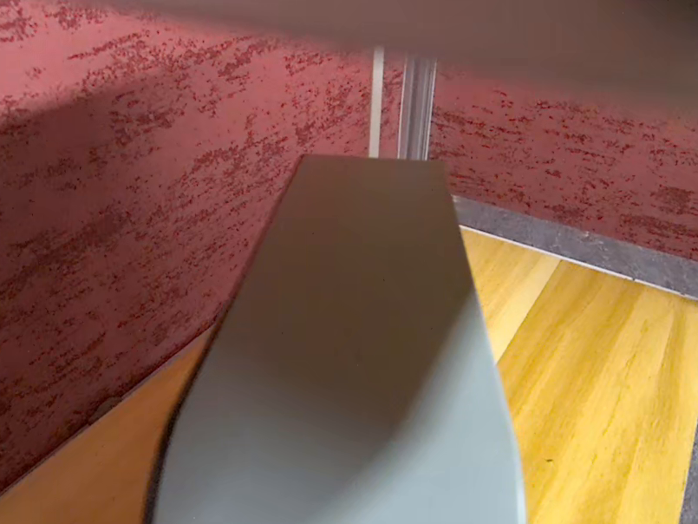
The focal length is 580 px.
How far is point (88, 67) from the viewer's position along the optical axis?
387 millimetres

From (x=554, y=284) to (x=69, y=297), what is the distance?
0.330 meters

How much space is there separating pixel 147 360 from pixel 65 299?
112mm

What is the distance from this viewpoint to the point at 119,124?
420mm

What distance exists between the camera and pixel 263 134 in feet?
1.875

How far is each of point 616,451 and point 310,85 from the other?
0.490m

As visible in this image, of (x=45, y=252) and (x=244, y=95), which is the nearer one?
(x=45, y=252)

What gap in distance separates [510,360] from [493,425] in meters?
0.203

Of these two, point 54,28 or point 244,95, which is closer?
point 54,28

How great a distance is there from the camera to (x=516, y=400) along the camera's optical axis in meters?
0.240

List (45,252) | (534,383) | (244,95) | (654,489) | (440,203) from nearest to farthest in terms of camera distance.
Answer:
1. (440,203)
2. (654,489)
3. (534,383)
4. (45,252)
5. (244,95)

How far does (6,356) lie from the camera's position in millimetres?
383

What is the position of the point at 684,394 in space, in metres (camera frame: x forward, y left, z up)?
(0.247, -0.141, -0.053)

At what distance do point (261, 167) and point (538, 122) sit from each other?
390mm

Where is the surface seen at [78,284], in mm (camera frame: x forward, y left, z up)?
(421, 199, -17)

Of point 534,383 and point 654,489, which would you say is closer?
point 654,489

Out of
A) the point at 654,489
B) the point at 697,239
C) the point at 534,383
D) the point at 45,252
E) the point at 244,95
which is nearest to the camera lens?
the point at 654,489

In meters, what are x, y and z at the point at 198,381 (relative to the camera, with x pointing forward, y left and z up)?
(0.069, 0.018, -0.014)

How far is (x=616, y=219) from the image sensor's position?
77.4cm

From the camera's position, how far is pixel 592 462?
21.5 cm

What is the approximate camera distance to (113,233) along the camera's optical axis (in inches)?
17.27

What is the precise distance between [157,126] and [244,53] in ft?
0.369

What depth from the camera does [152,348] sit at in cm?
51.0
